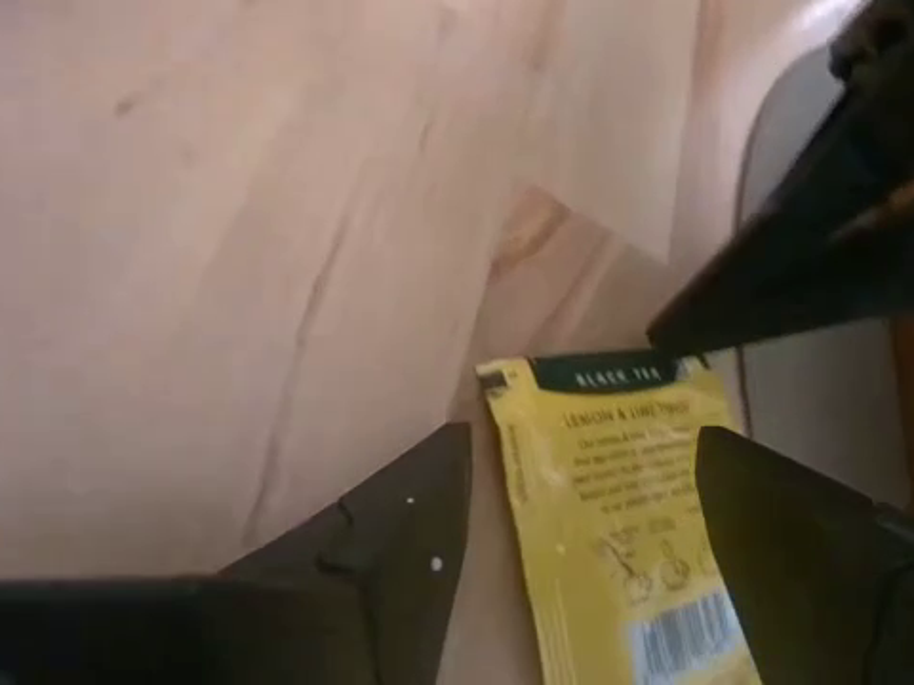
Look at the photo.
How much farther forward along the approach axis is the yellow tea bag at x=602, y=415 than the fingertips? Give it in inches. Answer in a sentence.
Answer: The yellow tea bag at x=602, y=415 is 0.7 in ahead.
